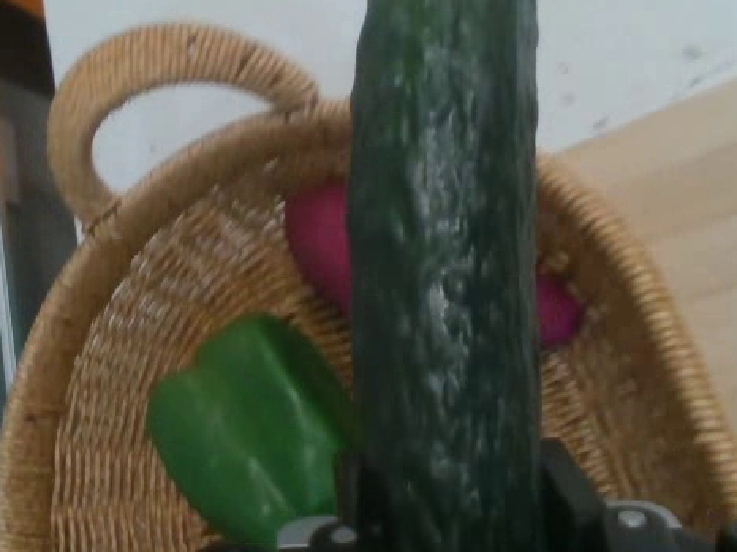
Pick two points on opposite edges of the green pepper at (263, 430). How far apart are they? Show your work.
Real span ≈ 7.1 cm
Edges: (180, 491), (337, 378)
Apparent span = √((337 − 180)² + (491 − 378)²) = 193 px
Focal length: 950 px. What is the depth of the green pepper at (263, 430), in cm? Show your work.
Depth = focal length × real span ÷ apparent span = 950 × 7.1 ÷ 193 = 34.9 cm
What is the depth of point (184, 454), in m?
0.350
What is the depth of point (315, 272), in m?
0.369
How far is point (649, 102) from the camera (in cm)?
34.9
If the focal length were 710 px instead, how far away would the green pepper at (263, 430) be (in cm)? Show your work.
Depth = focal length × real span ÷ apparent span = 710 × 7.1 ÷ 193 = 26.1 cm
